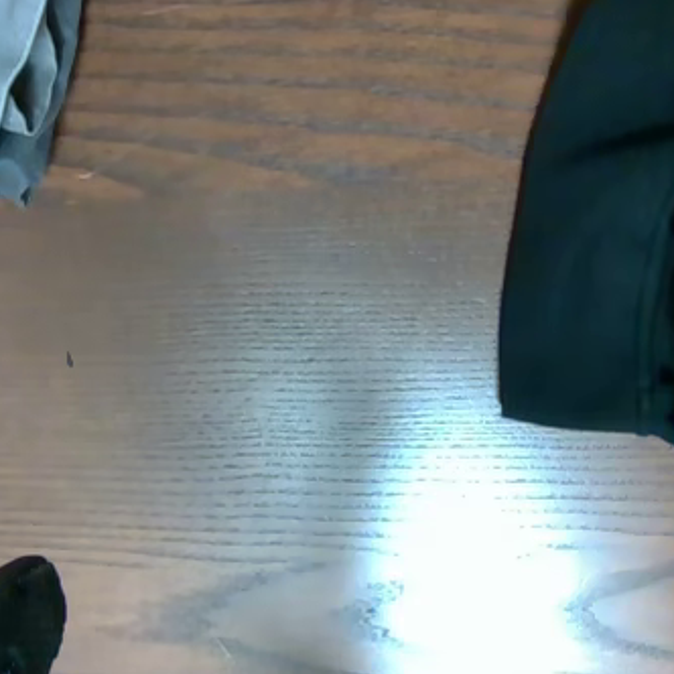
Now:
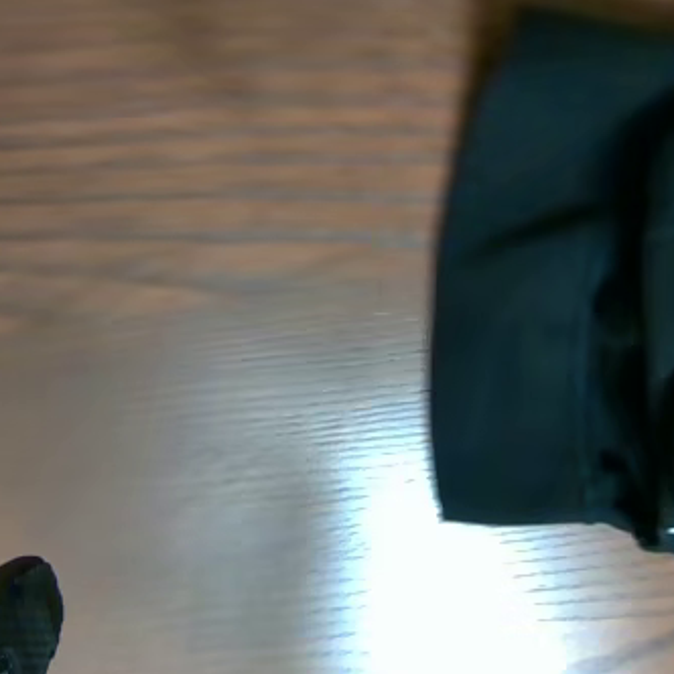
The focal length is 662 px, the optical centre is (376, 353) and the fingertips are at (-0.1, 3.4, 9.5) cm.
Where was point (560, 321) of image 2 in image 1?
[638, 234]
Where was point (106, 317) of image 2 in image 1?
[218, 193]
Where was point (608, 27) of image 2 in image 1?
out of view
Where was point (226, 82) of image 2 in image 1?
out of view
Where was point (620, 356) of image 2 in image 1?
out of view
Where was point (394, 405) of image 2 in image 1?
[470, 303]
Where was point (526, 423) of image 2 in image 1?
[593, 331]
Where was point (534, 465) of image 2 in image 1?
[595, 373]
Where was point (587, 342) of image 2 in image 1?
[662, 257]
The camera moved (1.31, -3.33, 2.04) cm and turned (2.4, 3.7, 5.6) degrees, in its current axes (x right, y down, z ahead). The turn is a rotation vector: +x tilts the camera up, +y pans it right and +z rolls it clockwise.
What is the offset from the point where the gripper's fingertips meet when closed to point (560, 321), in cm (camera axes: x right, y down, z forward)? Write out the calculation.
Same point in image 1: (638, 234)
Lens distortion: small
Without the rotation = (638, 234) rotated by (-2.4, -3.7, -5.6) degrees = (577, 243)
Disparity in y = 243 - 321 = -78 px
Pixels from centre = 243 - 353 = -110 px
Depth = (focal length * move down - pixels from centre * move ahead) / disparity = (662 * (-3.33) - (-110) * 2.04) / (-78) = (-2204.46 - (-224.4)) / (-78) = -1980.06 / (-78) = 25.4 cm
Right of the camera = (x - centre x) * depth / focal length = (560 - 376) * 25.4 / 662 = 7.1 cm
Down from the camera = (y - centre y) * depth / focal length = (321 - 353) * 25.4 / 662 = -1.2 cm
From the fingertips = (right, down, depth) - fingertips = (7.1, -1.2, 25.4) - (-0.1, 3.4, 9.5) = (7.2, -4.6, 15.9) cm
If I closed now, would that point be between the fingertips? no
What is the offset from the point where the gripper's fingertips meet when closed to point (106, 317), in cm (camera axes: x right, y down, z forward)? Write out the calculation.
Same point in image 1: (218, 193)
Lens distortion: small
Without the rotation = (218, 193) rotated by (-2.4, -3.7, -5.6) degrees = (160, 238)
Disparity in y = 238 - 317 = -79 px
Pixels from centre = 238 - 353 = -115 px
Depth = (focal length * move down - pixels from centre * move ahead) / disparity = (662 * (-3.33) - (-115) * 2.04) / (-79) = (-2204.46 - (-234.6)) / (-79) = -1969.86 / (-79) = 24.9 cm
Right of the camera = (x - centre x) * depth / focal length = (106 - 376) * 24.9 / 662 = -10.2 cm
Down from the camera = (y - centre y) * depth / focal length = (317 - 353) * 24.9 / 662 = -1.4 cm
From the fingertips = (right, down, depth) - fingertips = (-10.2, -1.4, 24.9) - (-0.1, 3.4, 9.5) = (-10.1, -4.8, 15.4) cm
If I closed now, would that point be between the fingertips? no
